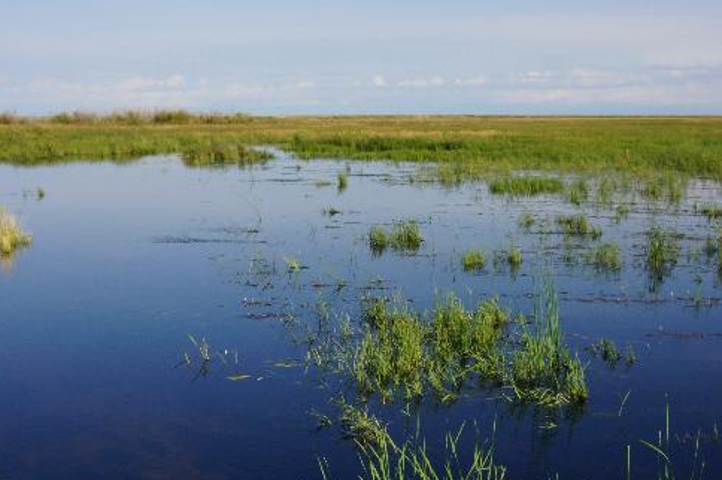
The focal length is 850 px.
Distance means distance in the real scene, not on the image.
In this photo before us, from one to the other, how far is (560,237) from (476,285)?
519 cm

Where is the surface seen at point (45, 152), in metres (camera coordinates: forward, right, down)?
(44.30, -16.34, -4.49)

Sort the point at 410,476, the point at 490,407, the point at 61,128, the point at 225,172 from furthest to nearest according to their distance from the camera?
1. the point at 61,128
2. the point at 225,172
3. the point at 490,407
4. the point at 410,476

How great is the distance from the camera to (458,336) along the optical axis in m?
10.6

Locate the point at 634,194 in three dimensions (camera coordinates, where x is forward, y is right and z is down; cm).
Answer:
(2611, 845, -139)

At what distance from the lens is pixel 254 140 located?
55.2 metres

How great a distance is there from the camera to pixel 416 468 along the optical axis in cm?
592

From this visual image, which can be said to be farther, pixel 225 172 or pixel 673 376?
pixel 225 172

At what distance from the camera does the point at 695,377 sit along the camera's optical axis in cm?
965

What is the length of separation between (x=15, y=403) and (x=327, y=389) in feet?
11.2

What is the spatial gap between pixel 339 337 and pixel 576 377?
3.34 m

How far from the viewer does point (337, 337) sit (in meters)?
11.1

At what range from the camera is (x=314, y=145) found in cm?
5090

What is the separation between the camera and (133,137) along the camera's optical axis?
53.9 meters

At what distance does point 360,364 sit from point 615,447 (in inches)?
118

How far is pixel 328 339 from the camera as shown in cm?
1104

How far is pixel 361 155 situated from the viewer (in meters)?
44.6

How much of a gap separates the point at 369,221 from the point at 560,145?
25496 mm

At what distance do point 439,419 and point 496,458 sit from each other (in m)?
1.00

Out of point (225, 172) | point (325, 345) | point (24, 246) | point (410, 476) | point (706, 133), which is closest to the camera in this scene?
point (410, 476)

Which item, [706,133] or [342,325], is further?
[706,133]

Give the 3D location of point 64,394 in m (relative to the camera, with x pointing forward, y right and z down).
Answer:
(9.48, -3.33, 1.74)

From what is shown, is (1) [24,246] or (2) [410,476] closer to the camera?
(2) [410,476]
